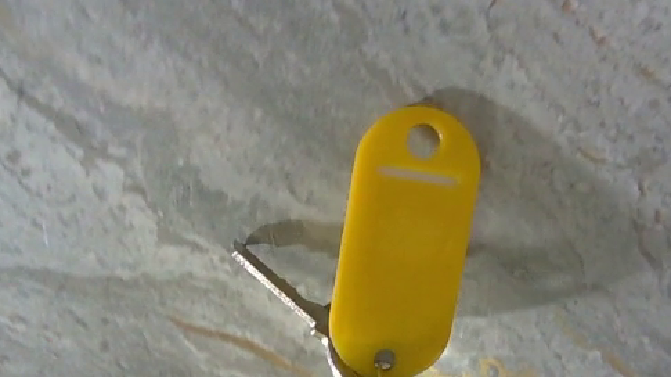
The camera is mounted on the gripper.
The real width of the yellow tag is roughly 0.022m.
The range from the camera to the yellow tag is 0.092m.
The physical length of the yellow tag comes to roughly 0.047m.
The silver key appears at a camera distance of 0.108m.
